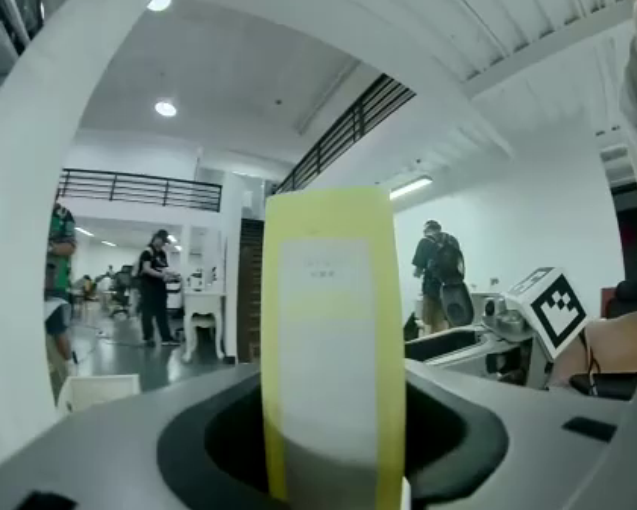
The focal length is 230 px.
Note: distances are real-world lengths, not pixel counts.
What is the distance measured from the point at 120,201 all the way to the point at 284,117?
197.04 inches

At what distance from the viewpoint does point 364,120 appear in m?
2.990

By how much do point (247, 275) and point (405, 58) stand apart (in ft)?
8.078

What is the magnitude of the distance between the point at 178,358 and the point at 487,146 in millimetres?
4529

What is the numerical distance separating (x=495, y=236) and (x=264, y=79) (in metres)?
5.783

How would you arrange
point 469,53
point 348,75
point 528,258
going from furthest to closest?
point 348,75
point 528,258
point 469,53

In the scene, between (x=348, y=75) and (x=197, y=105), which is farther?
(x=197, y=105)

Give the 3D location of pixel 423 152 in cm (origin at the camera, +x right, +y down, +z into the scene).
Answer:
(135.9, -132.6, 263.5)

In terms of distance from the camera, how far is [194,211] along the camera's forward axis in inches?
221.80

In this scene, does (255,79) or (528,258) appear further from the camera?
(255,79)

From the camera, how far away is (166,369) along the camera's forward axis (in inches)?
77.00

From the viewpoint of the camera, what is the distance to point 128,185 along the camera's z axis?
486.2cm

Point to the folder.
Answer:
(329,354)

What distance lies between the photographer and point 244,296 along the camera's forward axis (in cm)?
245.1

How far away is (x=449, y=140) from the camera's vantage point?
234.7 centimetres

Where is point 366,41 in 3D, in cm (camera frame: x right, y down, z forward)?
(29.0, -135.7, 110.9)

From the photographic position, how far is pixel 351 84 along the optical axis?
4570 millimetres

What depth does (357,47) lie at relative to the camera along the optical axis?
1.142m
